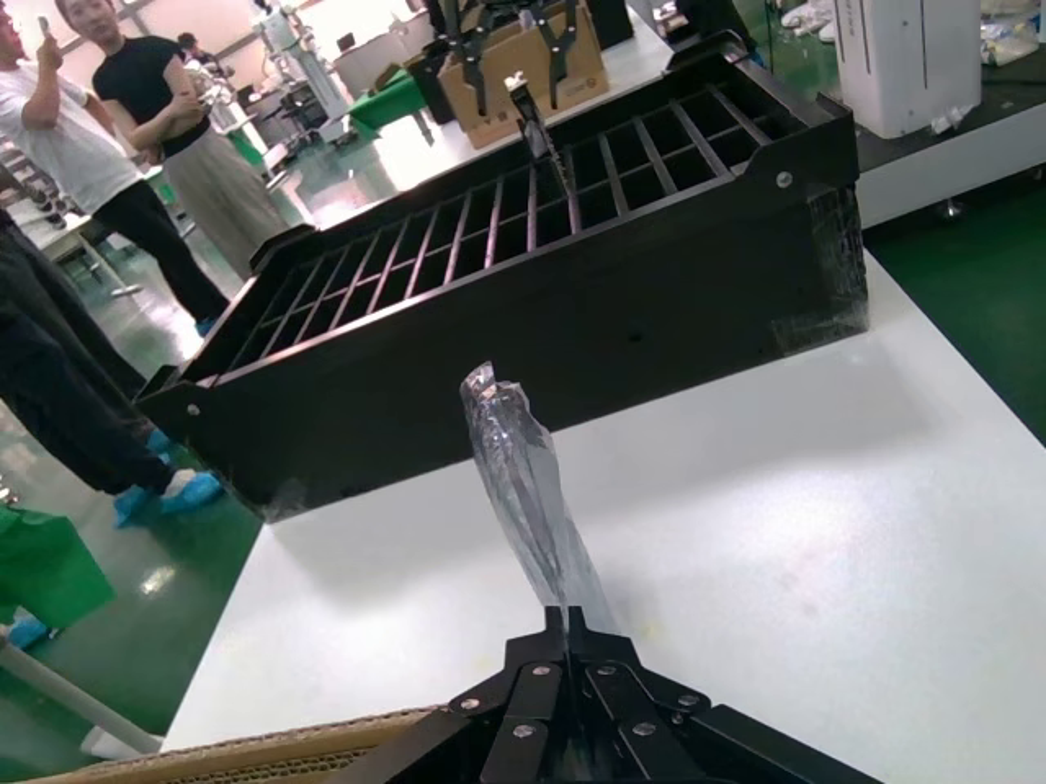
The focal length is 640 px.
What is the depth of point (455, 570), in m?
0.47
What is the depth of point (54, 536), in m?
1.01
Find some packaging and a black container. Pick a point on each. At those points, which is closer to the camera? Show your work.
Packaging: pixel (514, 49), depth ~ 122.0 cm
Black container: pixel (698, 260), depth ~ 44.1 cm
Compare the depths: 44.1 < 122.0
Answer: black container
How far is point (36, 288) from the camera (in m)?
2.17
